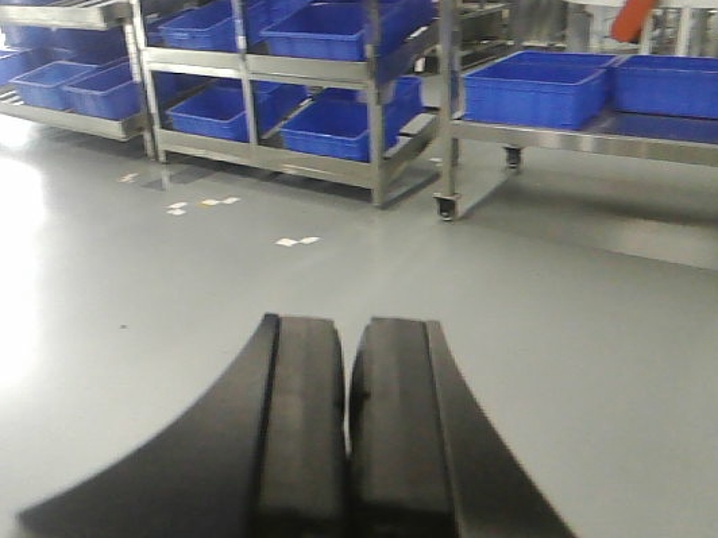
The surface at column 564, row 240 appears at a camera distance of 224.0 cm.
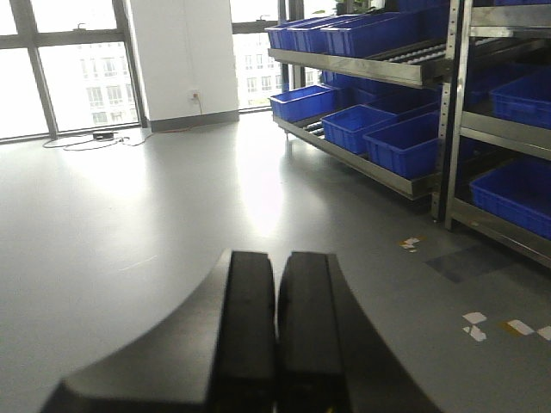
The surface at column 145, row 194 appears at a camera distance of 263.2 cm.
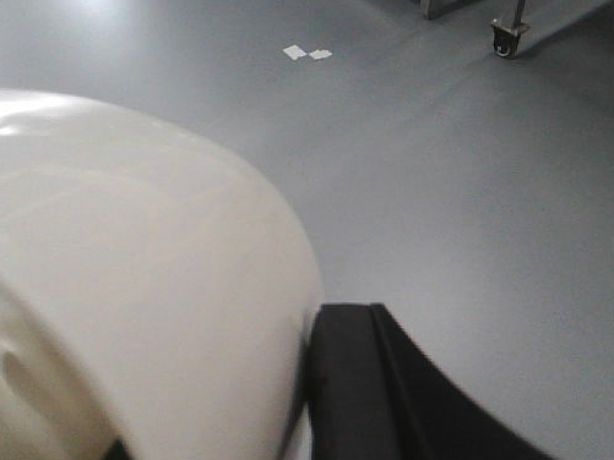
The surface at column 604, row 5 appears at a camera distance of 184.1 cm.
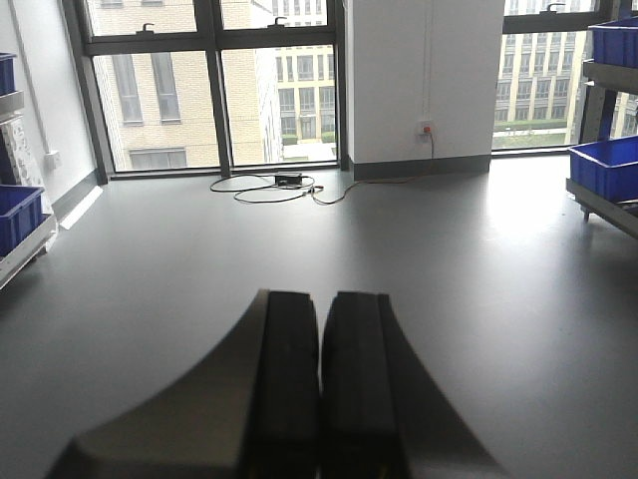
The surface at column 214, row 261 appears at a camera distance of 227.8 cm.
